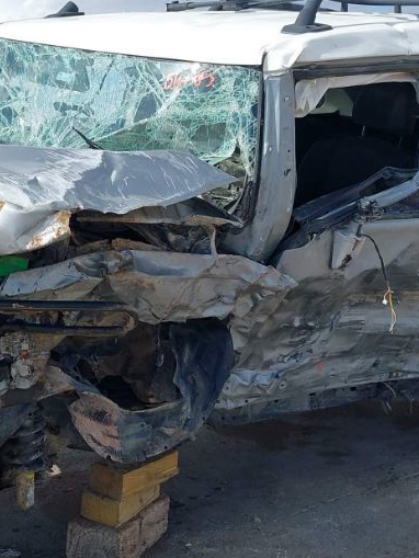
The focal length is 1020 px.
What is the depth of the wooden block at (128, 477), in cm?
399.6
